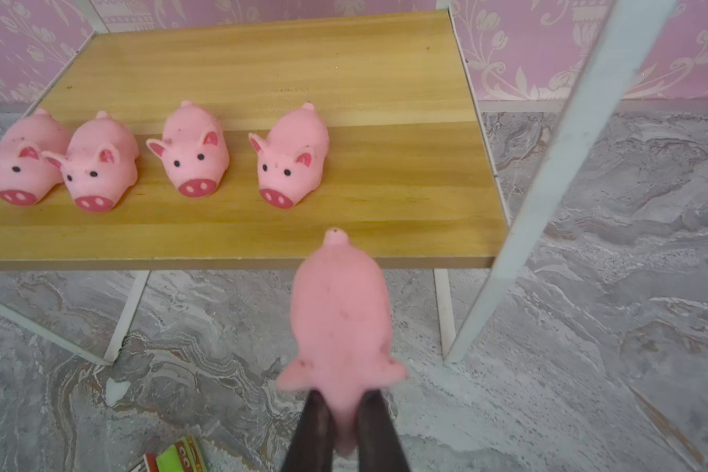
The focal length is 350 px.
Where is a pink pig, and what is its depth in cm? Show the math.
Location: (23, 176)
Edges: (11, 126), (49, 190)
Size in pixels = √((49 − 11)² + (190 − 126)²) = 74 px
Real size ≈ 3.8 cm
Depth = focal length × real size / size in pixels = 350 × 3.8 / 74 = 18.0 cm
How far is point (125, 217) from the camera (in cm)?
17.8
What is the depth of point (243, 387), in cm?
27.8
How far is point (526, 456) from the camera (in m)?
0.24
